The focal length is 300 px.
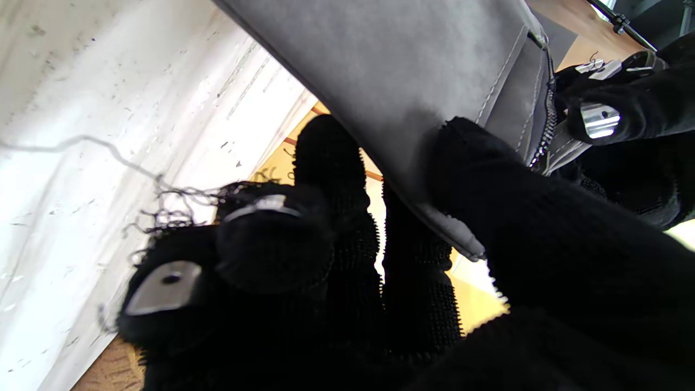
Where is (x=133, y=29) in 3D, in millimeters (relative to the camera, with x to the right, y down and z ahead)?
(-108, -84, 149)

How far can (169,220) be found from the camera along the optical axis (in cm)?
34.3

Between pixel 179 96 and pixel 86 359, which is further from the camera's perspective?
pixel 86 359

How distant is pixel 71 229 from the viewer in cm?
20.6

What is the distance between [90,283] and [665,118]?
0.414 m

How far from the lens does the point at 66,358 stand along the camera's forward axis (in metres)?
0.341

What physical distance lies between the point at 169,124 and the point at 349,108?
7.65 inches

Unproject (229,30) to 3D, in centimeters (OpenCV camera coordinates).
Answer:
(-8.5, -12.0, 21.5)

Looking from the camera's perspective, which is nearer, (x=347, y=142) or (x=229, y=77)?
(x=347, y=142)

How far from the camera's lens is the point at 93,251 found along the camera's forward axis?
0.807 ft

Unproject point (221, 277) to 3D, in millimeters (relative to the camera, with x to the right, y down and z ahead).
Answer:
(-25, 17, 60)

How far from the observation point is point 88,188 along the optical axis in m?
0.194

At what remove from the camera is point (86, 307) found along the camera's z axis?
301mm

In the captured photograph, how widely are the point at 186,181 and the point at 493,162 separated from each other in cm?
31.8

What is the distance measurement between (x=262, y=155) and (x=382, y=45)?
1.474 ft

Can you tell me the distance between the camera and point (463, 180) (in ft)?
0.265

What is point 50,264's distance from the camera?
20.9cm

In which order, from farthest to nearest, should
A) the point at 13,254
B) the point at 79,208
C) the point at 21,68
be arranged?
the point at 79,208 > the point at 13,254 > the point at 21,68

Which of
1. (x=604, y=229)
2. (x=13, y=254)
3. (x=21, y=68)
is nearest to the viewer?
(x=604, y=229)

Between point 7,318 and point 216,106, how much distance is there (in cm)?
21.8

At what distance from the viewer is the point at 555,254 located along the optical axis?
0.054m

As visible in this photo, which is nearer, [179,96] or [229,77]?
[179,96]

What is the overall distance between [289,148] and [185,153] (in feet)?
1.023
